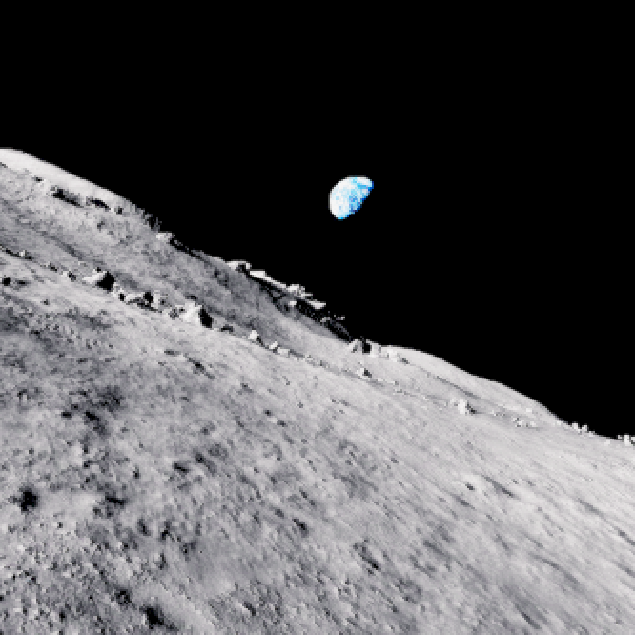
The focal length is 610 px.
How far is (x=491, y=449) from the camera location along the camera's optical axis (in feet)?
74.2

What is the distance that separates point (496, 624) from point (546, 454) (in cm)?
1593

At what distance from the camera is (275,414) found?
1793 centimetres

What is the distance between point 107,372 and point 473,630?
10051 millimetres

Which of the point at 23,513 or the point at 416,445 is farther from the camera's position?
the point at 416,445

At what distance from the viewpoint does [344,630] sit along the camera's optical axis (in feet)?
25.0

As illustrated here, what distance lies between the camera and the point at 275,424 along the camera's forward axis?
16779mm

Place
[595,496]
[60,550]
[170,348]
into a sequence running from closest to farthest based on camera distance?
[60,550]
[595,496]
[170,348]

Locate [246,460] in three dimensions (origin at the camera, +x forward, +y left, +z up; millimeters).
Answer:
(12791, 1183, -2638)

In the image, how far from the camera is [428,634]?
27.0 ft

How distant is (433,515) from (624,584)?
4.30m

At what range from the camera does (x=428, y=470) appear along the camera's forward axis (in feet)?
57.4

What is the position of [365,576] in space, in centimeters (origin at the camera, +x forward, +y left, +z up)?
(930, -79, -356)

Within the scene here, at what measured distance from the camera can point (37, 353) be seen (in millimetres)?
14664

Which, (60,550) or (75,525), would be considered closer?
(60,550)

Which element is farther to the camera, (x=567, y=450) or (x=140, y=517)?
(x=567, y=450)

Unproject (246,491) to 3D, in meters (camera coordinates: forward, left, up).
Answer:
(11.07, 1.01, -2.76)

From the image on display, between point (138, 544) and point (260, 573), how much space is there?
4.88 ft

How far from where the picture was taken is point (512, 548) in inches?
516

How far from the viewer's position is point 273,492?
37.6ft

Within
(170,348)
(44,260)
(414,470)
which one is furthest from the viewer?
(44,260)

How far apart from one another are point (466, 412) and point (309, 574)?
21218mm

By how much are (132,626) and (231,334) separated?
33.2m
